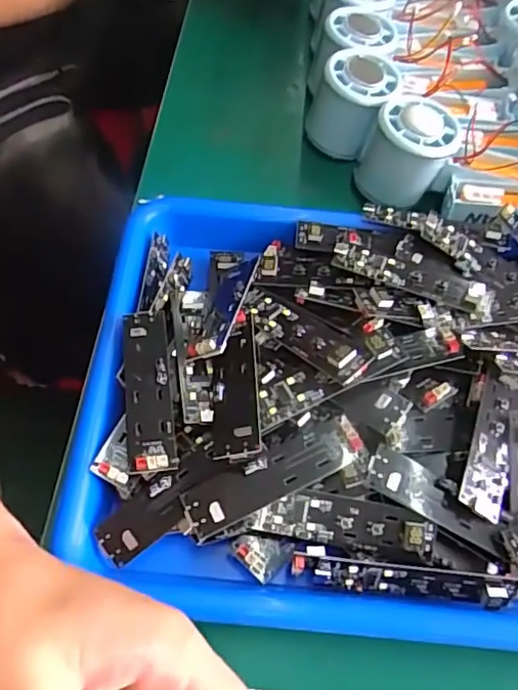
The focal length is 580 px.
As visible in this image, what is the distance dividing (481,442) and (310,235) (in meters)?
0.160

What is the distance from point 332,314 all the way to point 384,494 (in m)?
0.105

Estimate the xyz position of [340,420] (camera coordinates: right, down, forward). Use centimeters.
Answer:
(4.0, 3.8, 29.6)

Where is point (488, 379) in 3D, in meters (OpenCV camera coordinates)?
(0.123, 0.019, 0.323)

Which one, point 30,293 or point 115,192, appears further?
point 30,293

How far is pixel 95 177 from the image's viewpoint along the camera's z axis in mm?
580

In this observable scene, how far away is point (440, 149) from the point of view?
38.7 centimetres

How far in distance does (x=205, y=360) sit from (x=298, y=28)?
0.366m

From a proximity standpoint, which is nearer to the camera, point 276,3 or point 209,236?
point 209,236

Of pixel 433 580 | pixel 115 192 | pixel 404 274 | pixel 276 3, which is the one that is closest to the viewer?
pixel 433 580

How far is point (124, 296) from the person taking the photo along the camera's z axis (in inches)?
13.65

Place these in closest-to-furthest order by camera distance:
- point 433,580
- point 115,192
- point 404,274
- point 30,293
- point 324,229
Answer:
point 433,580
point 404,274
point 324,229
point 115,192
point 30,293

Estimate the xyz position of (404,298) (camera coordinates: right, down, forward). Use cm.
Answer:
(8.2, -2.6, 33.6)

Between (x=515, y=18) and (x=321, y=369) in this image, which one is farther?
(x=515, y=18)

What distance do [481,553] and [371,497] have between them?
58 mm

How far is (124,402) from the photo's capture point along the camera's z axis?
305 mm

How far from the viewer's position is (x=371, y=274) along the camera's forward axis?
1.121 feet

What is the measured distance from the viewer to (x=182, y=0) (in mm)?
485

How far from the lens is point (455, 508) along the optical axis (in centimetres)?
29.6

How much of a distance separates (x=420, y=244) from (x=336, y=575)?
0.653ft

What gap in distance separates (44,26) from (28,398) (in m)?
0.572

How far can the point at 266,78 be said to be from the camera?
1.684 ft

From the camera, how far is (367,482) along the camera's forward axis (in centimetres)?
28.7
